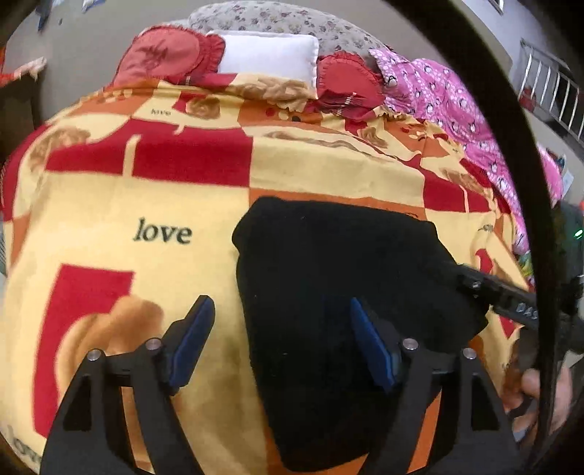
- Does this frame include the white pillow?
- yes
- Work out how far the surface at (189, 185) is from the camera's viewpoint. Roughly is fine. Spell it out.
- twenty centimetres
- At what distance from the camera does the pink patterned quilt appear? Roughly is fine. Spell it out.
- sixty-nine centimetres
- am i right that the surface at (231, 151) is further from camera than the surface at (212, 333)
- yes
